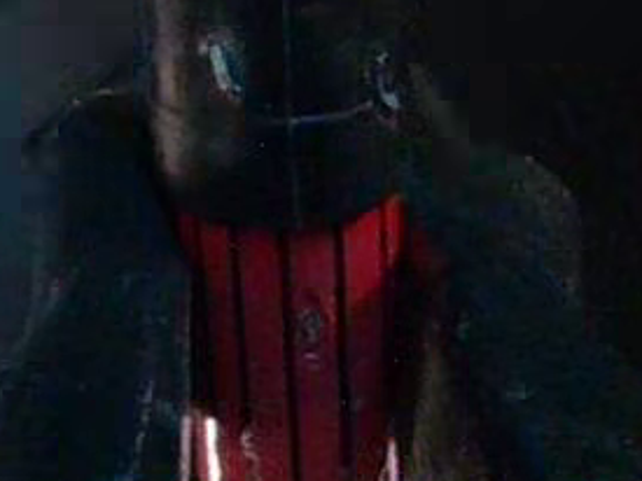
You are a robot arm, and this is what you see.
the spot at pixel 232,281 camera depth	7.7cm.
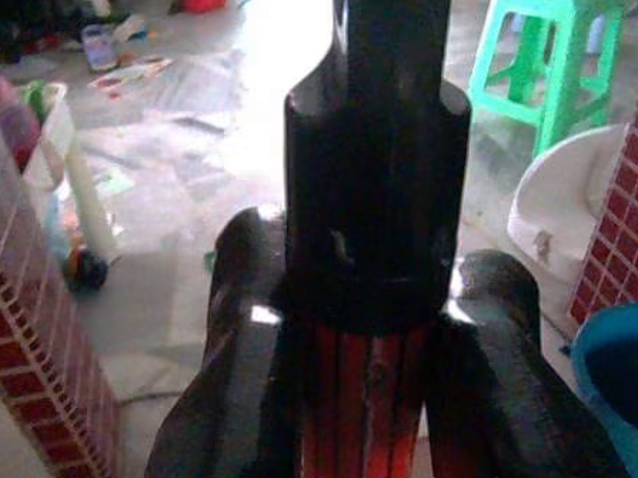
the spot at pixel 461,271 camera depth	9.0cm.
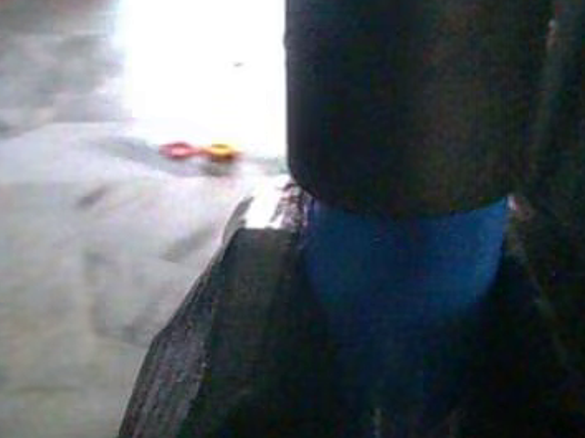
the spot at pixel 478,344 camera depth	7.1cm.
